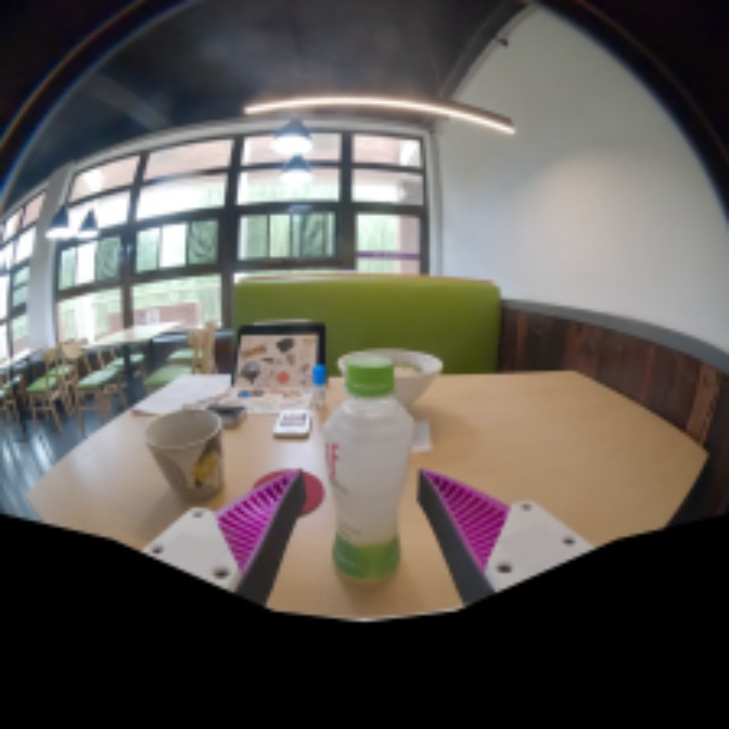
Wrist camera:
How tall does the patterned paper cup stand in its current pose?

Its top is 86 millimetres up.

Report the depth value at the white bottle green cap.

162 millimetres, roughly.

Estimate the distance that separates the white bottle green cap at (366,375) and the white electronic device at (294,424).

Approximately 355 millimetres.

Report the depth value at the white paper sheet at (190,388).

Close to 647 millimetres.

